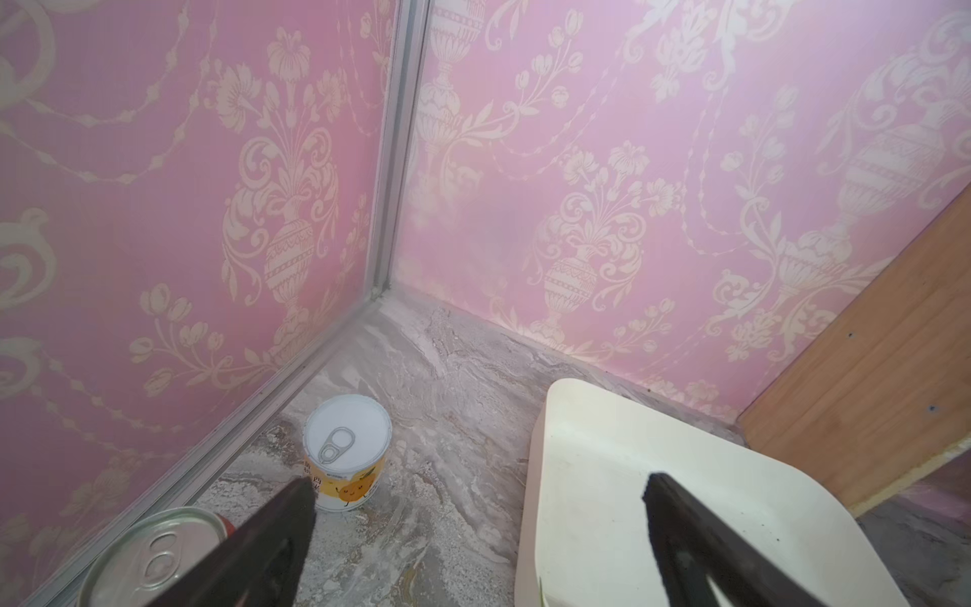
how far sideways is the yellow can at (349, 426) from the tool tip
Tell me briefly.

Maybe 12.1 cm to the left.

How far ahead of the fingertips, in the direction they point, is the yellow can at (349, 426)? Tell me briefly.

16.5 cm along the approach axis.

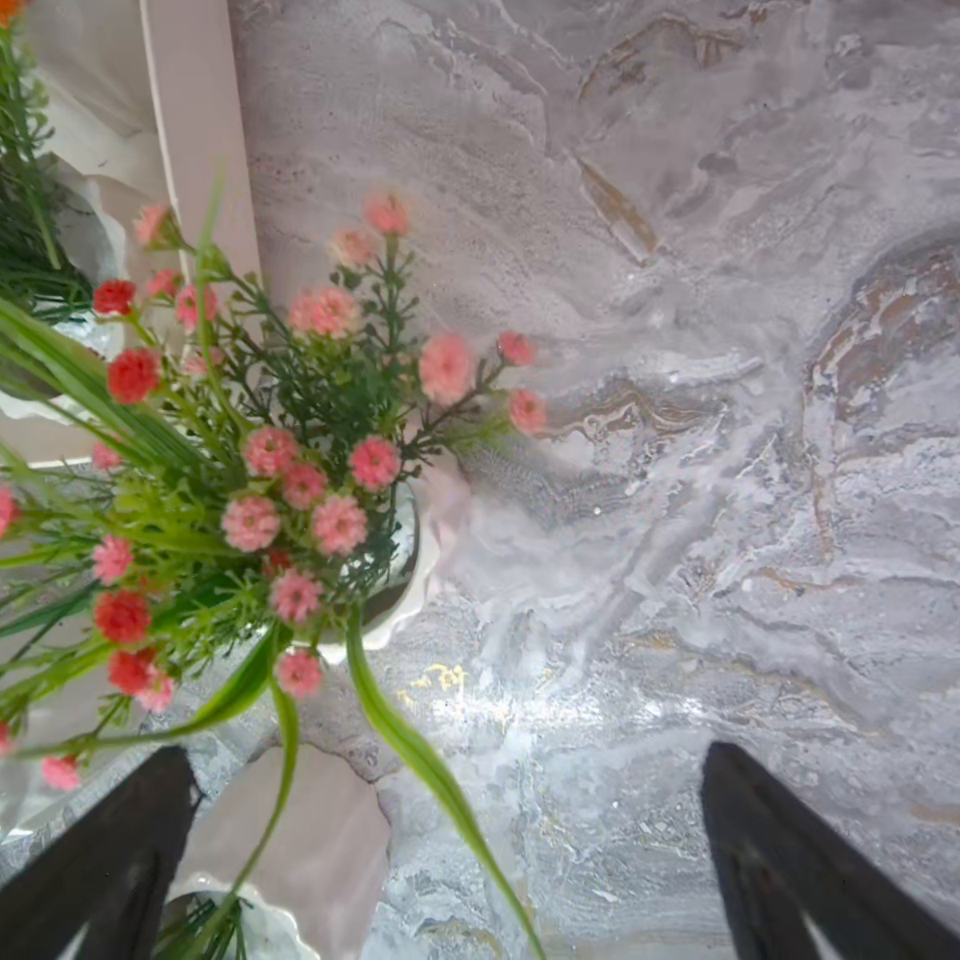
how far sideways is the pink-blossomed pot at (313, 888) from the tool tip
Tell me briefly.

Maybe 5.1 cm to the left.

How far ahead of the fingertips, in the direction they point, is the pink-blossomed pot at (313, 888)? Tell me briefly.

5.9 cm along the approach axis.

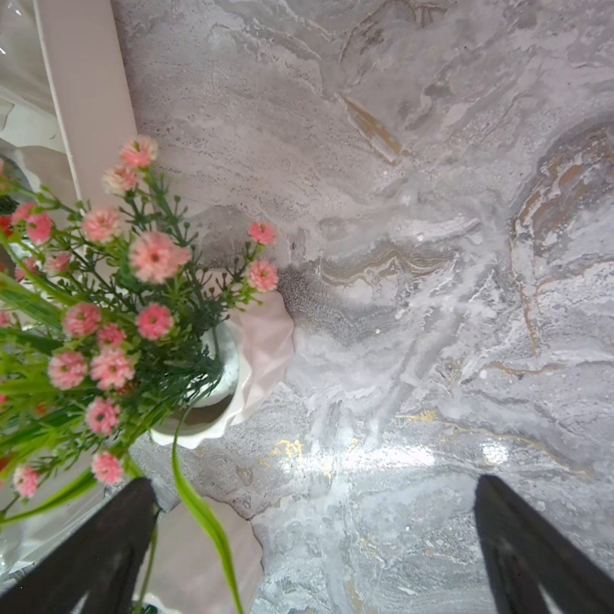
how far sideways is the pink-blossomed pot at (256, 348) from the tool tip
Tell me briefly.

Maybe 3.0 cm to the left.

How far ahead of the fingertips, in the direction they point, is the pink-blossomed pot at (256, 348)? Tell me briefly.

9.0 cm along the approach axis.

